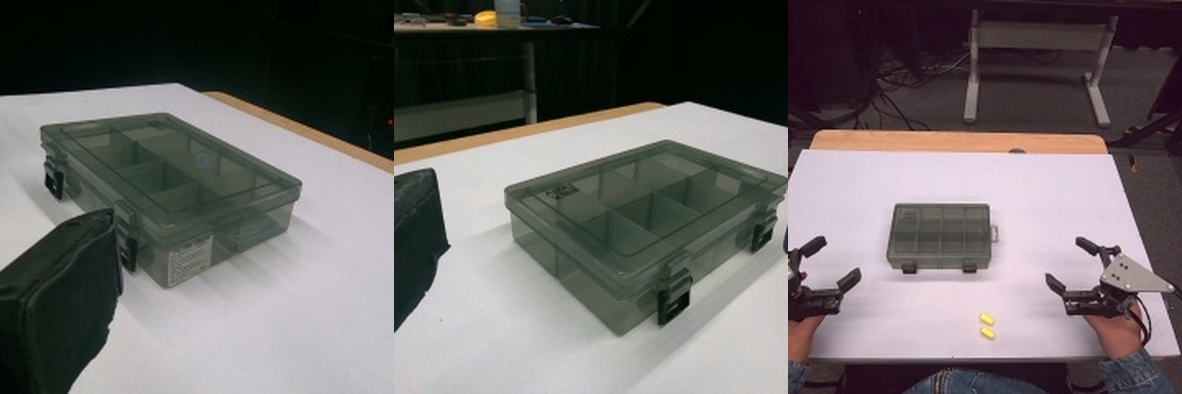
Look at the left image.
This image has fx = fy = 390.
**Question:** how far the surface at [256, 318] from the white label at [191, 253]
**Answer:** 6cm

**Question:** how far the surface at [73, 290] from the surface at [368, 20]
**Answer:** 164cm

**Question:** how far the surface at [327, 308] from the surface at [341, 8]
**Answer:** 153cm

**Question:** how far the surface at [177, 131] from the surface at [244, 363]
**Answer:** 26cm

